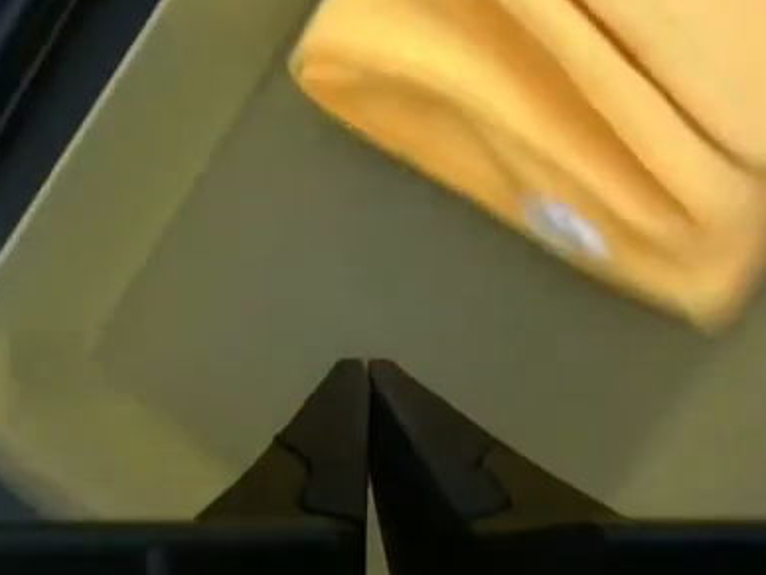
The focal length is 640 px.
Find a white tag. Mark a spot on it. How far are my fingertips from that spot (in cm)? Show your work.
Where the fingertips would meet: pixel (368, 392), depth ≈ 11.0 cm
White tag: pixel (555, 222), depth ≈ 18.3 cm
Ahead = object depth - fingertip depth = 18.3 - 11.0 = 7.3 cm
Right of the fingertips ≈ 6.0 cm
Down from the fingertips ≈ -3.6 cm
Total distance = √(ahead² + right² + down²) = √(7.3² + 6.0² + (-3.6)²) = 10.1 cm
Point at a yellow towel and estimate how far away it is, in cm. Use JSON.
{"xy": [626, 74], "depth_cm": 15.6}
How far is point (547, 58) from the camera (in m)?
0.164
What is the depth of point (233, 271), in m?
0.214
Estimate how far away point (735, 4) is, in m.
0.158
